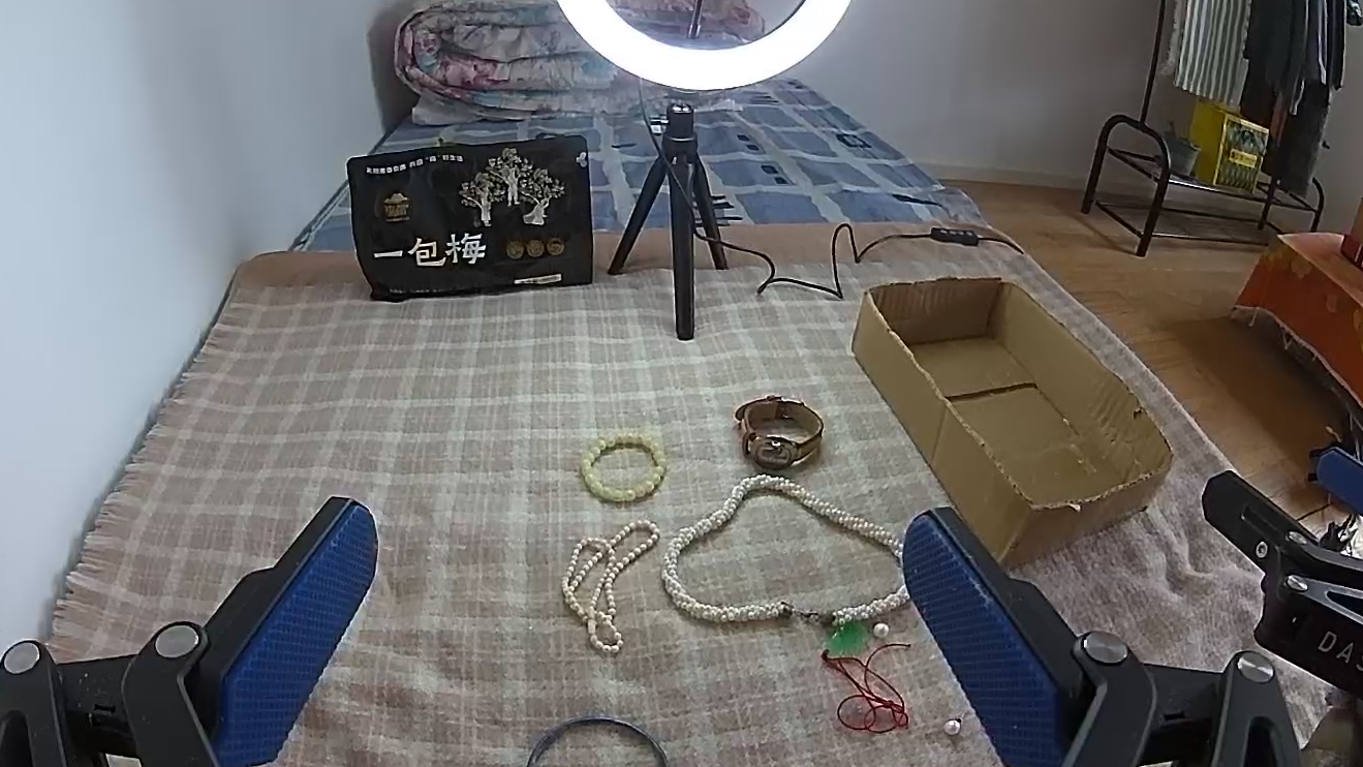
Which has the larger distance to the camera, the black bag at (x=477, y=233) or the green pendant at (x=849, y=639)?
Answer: The black bag
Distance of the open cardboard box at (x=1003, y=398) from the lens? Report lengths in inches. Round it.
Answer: About 19 in
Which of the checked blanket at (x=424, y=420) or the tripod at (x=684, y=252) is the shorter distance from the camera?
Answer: The checked blanket
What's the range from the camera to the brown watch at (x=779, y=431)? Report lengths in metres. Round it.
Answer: About 0.46 m
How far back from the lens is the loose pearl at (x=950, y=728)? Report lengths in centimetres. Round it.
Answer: About 26 cm
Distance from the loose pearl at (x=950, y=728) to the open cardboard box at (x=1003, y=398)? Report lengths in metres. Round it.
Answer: About 0.31 m
